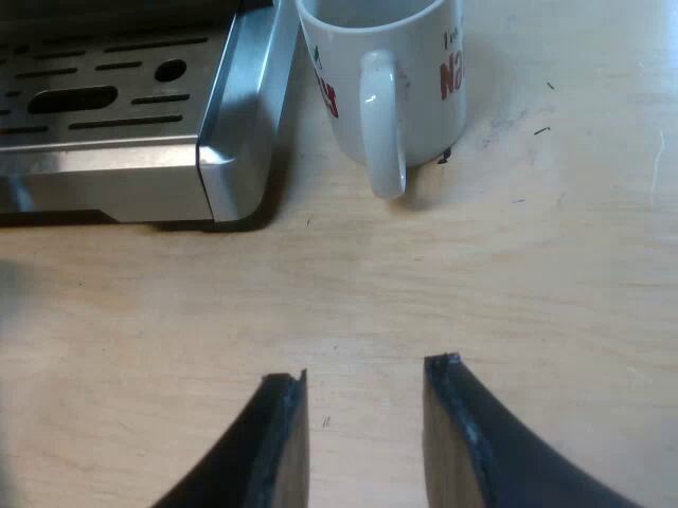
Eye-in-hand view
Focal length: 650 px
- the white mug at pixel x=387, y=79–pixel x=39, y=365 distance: 0.230 m
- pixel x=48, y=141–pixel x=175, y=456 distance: 0.183 m
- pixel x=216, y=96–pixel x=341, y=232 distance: 0.098 m
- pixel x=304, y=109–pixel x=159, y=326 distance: 0.166 m
